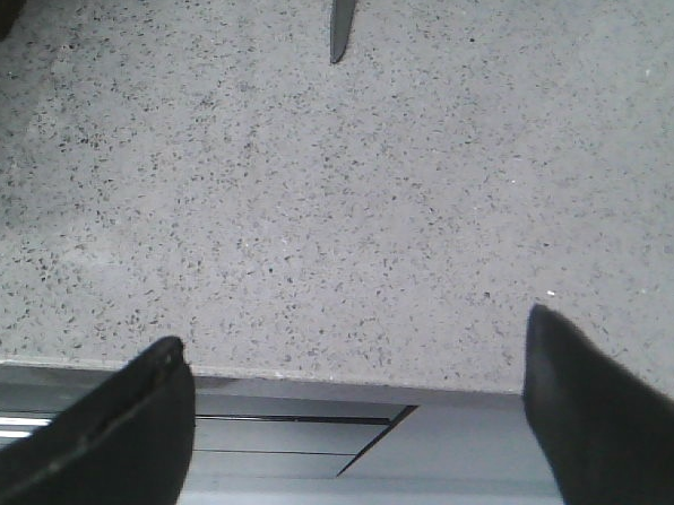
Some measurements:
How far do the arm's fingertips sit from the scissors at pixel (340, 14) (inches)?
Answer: 11
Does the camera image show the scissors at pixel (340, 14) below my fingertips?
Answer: no
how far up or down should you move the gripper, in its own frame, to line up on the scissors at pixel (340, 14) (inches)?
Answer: up 3
